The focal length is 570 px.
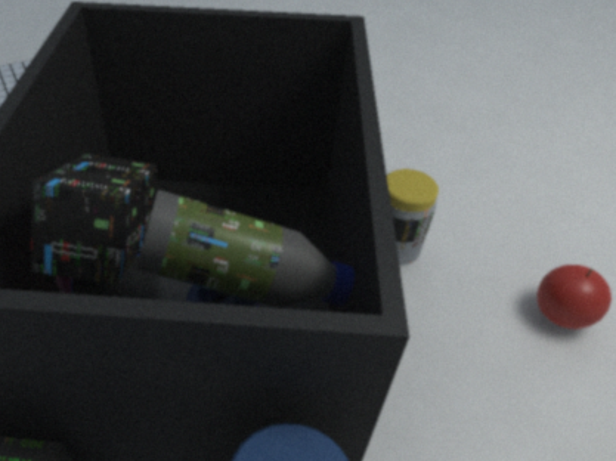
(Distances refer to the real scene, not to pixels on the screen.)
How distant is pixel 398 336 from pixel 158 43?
0.439 metres

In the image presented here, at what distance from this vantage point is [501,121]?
89.8 centimetres

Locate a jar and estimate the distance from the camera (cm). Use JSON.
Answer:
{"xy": [411, 210], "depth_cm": 59.9}

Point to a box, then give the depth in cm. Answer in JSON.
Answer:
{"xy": [90, 217], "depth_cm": 39.3}

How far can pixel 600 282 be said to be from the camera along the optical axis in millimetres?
583

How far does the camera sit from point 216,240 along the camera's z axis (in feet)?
1.197

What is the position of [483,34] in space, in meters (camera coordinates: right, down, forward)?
(0.317, -0.356, 1.111)

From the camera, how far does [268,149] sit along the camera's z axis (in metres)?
0.697

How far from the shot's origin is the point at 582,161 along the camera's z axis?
2.749 ft

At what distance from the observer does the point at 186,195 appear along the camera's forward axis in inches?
27.96

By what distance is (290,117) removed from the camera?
666 mm

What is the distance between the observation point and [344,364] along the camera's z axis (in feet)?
1.083

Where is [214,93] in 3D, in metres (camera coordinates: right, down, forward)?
(-0.105, -0.153, 0.644)
